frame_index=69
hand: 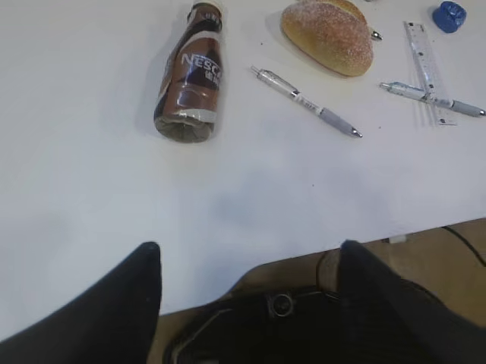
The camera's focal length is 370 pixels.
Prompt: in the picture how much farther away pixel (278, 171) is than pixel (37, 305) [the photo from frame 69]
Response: 8.3 cm

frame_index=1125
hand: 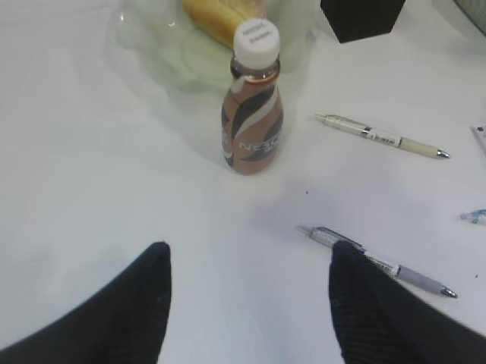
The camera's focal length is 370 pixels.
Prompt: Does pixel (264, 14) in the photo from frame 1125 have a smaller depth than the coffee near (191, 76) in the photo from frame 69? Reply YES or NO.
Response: NO

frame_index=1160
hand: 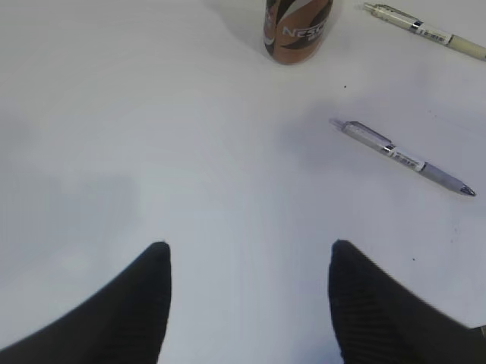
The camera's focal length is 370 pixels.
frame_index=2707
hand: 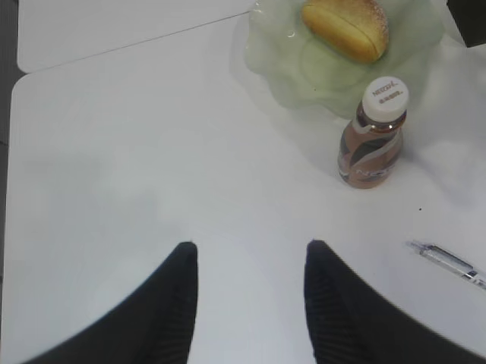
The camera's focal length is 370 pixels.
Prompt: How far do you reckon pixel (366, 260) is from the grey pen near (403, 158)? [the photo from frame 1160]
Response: 28.6 cm

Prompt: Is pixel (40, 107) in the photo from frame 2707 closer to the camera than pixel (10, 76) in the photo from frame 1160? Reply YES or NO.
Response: NO

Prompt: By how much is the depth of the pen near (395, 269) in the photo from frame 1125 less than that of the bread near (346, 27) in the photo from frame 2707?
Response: 9.0 cm

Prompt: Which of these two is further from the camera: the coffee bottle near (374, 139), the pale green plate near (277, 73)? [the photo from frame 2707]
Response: the pale green plate

